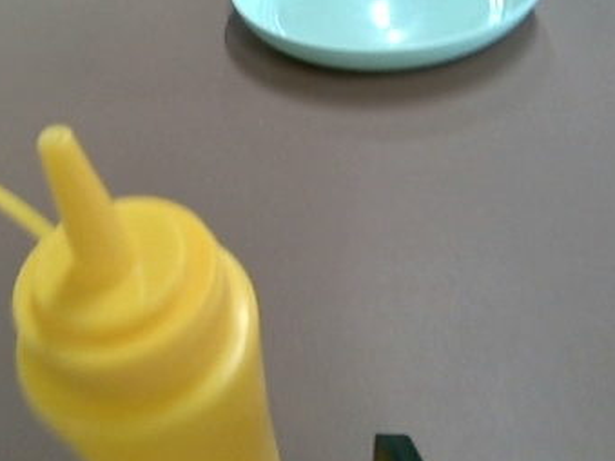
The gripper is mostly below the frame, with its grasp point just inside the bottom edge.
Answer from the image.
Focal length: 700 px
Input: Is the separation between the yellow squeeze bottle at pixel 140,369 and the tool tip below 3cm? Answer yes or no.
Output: no
